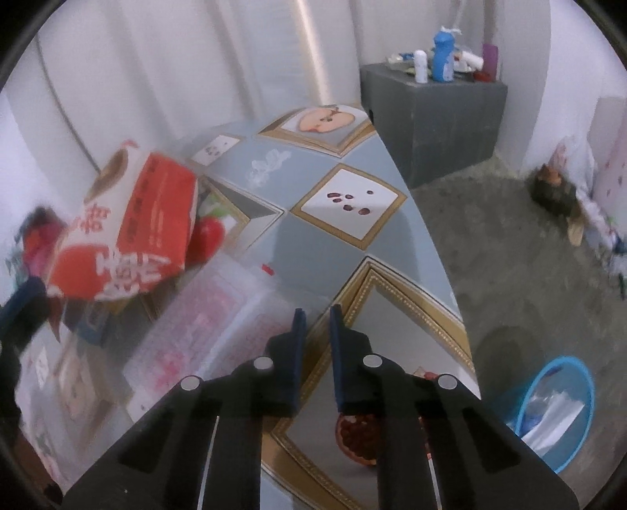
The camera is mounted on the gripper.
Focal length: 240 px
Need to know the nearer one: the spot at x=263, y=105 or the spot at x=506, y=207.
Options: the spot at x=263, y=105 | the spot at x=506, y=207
the spot at x=506, y=207
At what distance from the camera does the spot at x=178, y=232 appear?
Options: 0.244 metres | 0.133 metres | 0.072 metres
0.133 metres
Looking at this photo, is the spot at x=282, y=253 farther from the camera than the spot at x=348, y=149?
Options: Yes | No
No
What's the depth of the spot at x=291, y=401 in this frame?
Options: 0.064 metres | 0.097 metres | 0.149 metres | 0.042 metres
0.064 metres
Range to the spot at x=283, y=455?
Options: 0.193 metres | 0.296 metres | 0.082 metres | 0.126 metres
0.082 metres
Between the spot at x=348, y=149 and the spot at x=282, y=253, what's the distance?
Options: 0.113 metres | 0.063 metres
0.113 metres
